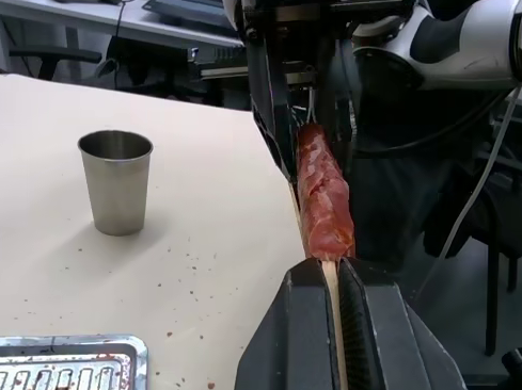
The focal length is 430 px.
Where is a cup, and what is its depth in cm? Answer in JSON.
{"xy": [115, 182], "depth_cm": 34.5}
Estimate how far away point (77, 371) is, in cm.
24.9
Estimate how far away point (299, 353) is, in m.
0.064
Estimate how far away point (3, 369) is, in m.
0.239
